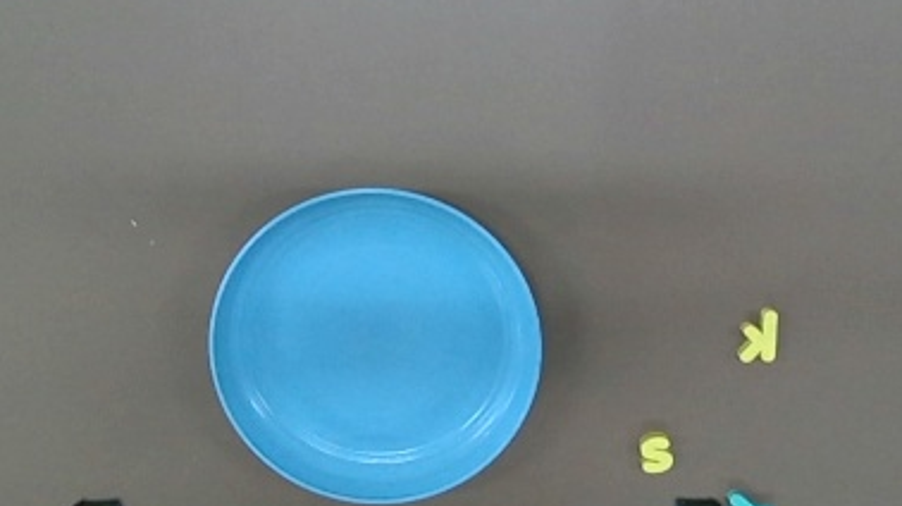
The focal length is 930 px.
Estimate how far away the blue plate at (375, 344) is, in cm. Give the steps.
Actual size ≈ 19.7 cm
Opposite edges: (211, 346), (540, 346)
Size in the image = 540 − 211 = 329 px
Distance from the camera = focal length × actual size / size in the image = 930 × 19.7 / 329 = 55.7 cm
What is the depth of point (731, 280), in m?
0.568
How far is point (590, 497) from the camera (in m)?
0.594
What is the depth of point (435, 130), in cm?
55.3
